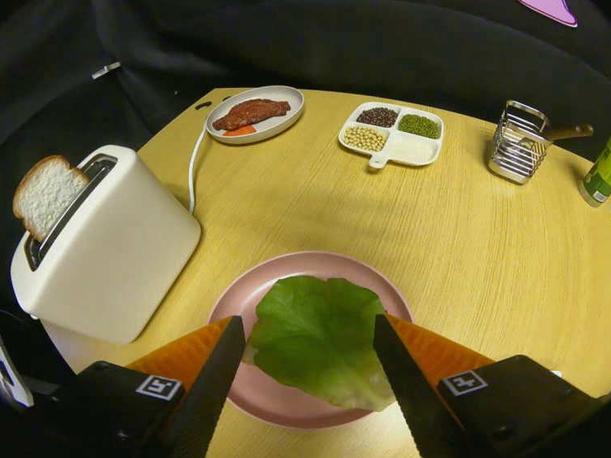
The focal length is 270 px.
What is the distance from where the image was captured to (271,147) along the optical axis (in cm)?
43.2

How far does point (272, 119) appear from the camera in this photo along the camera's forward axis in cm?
47.3

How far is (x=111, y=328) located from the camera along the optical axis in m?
0.221

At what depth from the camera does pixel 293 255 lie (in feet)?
0.875

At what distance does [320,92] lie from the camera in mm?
526

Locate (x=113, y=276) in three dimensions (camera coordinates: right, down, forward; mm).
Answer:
(-194, 57, 215)

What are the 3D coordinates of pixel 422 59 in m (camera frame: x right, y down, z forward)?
(0.227, -0.375, 0.380)

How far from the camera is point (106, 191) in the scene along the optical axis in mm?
188

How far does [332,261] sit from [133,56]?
3.049 ft

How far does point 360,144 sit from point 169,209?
0.284 meters

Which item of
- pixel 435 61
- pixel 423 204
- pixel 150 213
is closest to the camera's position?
pixel 150 213

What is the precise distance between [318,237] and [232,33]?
0.602m

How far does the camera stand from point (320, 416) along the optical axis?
19.0 centimetres

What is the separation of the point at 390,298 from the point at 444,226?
0.132 metres

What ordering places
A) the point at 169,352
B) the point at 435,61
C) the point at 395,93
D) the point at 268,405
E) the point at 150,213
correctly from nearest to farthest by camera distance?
the point at 169,352
the point at 268,405
the point at 150,213
the point at 435,61
the point at 395,93

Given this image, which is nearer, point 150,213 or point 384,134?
point 150,213

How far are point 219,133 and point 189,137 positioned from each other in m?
0.093

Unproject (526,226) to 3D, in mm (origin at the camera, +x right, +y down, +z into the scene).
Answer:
(292, 0, 263)

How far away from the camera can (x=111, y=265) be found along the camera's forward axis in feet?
0.688

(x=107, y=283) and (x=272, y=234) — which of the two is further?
(x=272, y=234)

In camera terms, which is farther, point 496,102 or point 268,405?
point 496,102

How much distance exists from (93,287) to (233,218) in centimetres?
21.2

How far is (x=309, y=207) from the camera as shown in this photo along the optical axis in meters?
0.344
